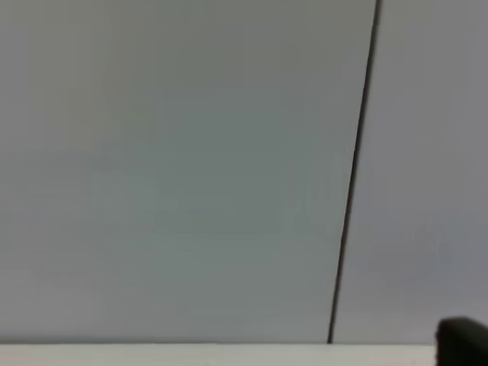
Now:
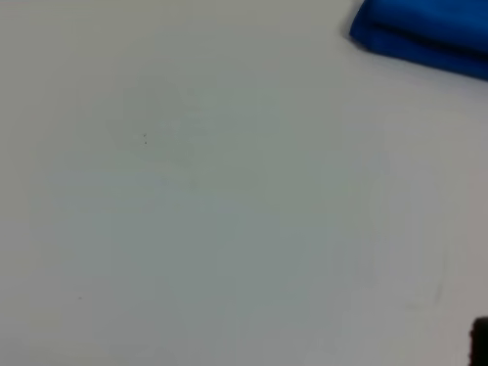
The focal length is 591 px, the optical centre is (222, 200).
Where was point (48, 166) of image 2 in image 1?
out of view
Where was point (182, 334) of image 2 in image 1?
out of view
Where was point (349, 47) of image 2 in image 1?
out of view
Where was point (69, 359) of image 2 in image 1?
out of view
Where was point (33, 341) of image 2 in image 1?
out of view
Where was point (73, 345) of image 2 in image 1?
out of view
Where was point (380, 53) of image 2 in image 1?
out of view
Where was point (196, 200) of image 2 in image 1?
out of view
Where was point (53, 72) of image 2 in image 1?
out of view
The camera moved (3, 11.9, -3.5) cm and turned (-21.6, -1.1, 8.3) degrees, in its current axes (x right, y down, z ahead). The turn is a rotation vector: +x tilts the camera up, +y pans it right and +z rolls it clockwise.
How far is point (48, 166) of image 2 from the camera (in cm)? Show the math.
Match in image 1: out of view, so can't triangulate
Estimated depth: about 39.5 cm
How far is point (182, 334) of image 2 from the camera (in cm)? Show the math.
Match in image 1: out of view, so can't triangulate
Estimated depth: about 31.2 cm
